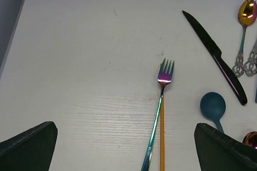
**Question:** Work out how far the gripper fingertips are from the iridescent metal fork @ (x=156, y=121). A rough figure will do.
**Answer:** 24 centimeters

